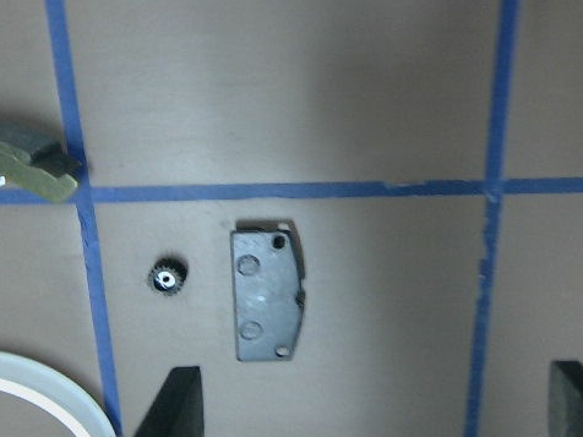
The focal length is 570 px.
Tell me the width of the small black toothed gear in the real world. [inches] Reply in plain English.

Roughly 0.8 in.

